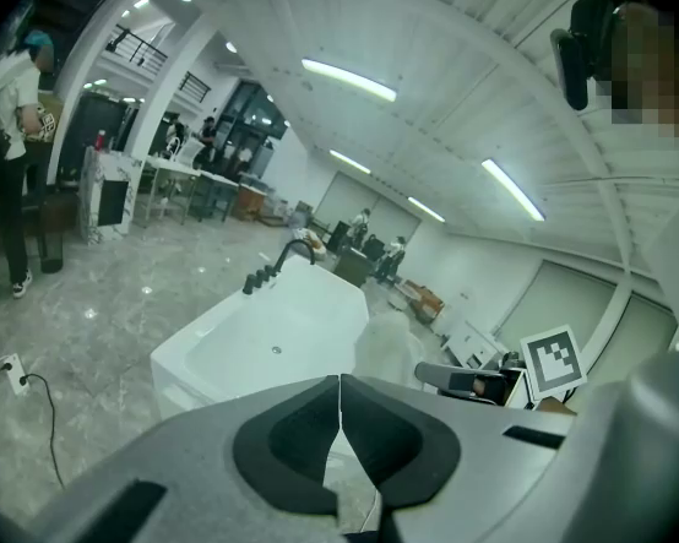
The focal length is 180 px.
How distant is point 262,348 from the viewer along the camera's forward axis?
106.9 centimetres

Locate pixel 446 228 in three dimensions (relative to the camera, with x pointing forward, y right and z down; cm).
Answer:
(516.2, 323.1, -133.1)

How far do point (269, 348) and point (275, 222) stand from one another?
14.965 ft

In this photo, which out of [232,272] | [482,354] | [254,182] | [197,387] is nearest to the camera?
[197,387]

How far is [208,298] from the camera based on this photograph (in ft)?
4.35

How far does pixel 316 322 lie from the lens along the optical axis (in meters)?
1.63

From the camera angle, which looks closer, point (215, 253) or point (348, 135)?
point (215, 253)

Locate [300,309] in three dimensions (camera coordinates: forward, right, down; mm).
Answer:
(1635, -351, 345)

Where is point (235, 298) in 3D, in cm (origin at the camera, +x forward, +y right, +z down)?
(69.1, -42.4, 10.6)

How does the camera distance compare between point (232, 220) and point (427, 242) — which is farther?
point (427, 242)

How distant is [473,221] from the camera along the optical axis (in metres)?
4.17

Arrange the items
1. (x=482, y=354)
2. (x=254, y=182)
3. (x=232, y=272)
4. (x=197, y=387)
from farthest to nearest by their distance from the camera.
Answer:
1. (x=254, y=182)
2. (x=482, y=354)
3. (x=232, y=272)
4. (x=197, y=387)

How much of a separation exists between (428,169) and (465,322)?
3.10 metres

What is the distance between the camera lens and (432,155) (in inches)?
111.49

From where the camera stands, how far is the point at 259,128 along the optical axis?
16.636 ft

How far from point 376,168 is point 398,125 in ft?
7.79

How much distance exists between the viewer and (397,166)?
405.8 centimetres

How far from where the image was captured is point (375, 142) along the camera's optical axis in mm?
3523

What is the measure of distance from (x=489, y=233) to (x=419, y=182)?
218.8 centimetres

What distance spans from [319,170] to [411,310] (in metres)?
4.69

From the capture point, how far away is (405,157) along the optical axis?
3.46 m

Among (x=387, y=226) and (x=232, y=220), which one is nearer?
(x=232, y=220)

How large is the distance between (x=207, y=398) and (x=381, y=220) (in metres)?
5.57
